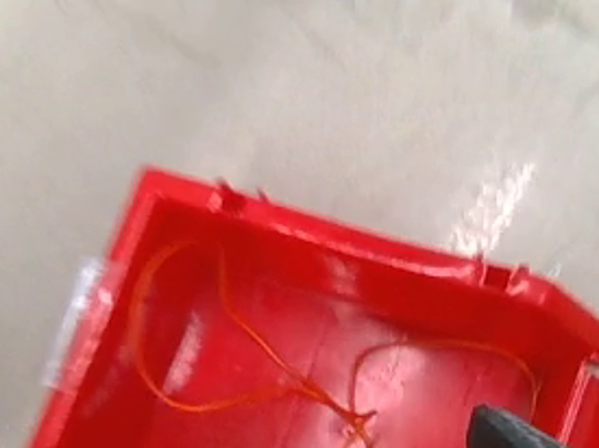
In the actual world, the spot at (170, 7) is how far from the spot at (216, 79)? [cm] No need to be exact.
Answer:
Approximately 4 cm.
depth of the spot at (595, 433)
[cm] No need to be exact.
Answer:
Approximately 29 cm.
Give the depth of the spot at (170, 7) relative to the camera. [cm] No need to be exact.
Answer:
Approximately 40 cm.
The spot at (218, 329) or the spot at (129, 351): which one is nearer the camera?
Answer:
The spot at (129, 351).
Can you tell if the spot at (234, 331) is more than 14 cm away from the camera?
Answer:
Yes.
Depth estimate for the spot at (20, 329), please. [cm] No need to be exact.
Answer:
Approximately 36 cm.
What's the distance from my viewpoint to the spot at (216, 79)? [cm] No need to be exact.
Answer:
Approximately 38 cm.
Say how far the spot at (595, 433) is from the spot at (218, 329). [cm] No need to be exact.
Answer:
Approximately 15 cm.
